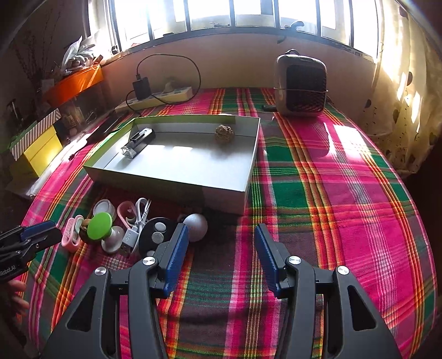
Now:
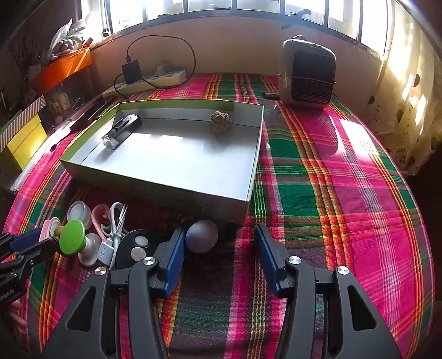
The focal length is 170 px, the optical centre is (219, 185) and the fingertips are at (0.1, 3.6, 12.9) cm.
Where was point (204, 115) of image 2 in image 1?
[210, 128]
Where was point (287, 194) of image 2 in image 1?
[280, 190]
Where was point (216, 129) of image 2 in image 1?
[220, 139]
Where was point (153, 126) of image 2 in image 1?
[166, 138]
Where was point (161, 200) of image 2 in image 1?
[176, 195]
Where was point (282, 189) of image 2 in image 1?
[275, 186]
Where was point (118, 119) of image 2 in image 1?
[135, 132]
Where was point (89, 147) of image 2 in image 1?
[109, 156]
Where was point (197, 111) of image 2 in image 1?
[204, 125]
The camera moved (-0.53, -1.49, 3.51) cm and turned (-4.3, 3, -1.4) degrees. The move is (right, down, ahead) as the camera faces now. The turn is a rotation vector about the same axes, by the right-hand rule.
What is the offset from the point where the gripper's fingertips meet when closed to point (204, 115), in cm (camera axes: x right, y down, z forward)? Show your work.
Same point in image 1: (210, 128)
Lens distortion: small
Corrected for the turn = (210, 128) rotated by (4.3, -3, 1.4) degrees = (202, 113)
Parallax in x = 202 - 204 = -2 px, too small to triangulate
Depth by eye ≈ 22.5 cm
Right of the camera ≈ -2.1 cm
Down from the camera ≈ -9.9 cm
From the fingertips = (right, down, depth) - fingertips = (-2.1, -9.9, 22.5) - (0.1, 3.6, 12.9) = (-2.2, -13.5, 9.6) cm
Between the fingers? no
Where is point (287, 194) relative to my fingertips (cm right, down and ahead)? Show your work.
Same point in image 1: (280, 190)
Lens distortion: small
Corrected for the turn = (280, 190) rotated by (4.3, -3, 1.4) degrees = (270, 179)
Parallax in x = 270 - 287 = -17 px
Pixels from centre = 270 - 219 = 51 px
Depth = (focal length · move right - pixels from centre · move ahead) / parallax = (170 · (-0.53) - 51 · 3.51) / (-17) = (-90.1 - 179.01) / (-17) = -269.11 / (-17) = 15.8 cm
Right of the camera ≈ 6.7 cm
Down from the camera ≈ 0.9 cm
From the fingertips = (right, down, depth) - fingertips = (6.7, 0.9, 15.8) - (0.1, 3.6, 12.9) = (6.6, -2.7, 2.9) cm
Between the fingers? no
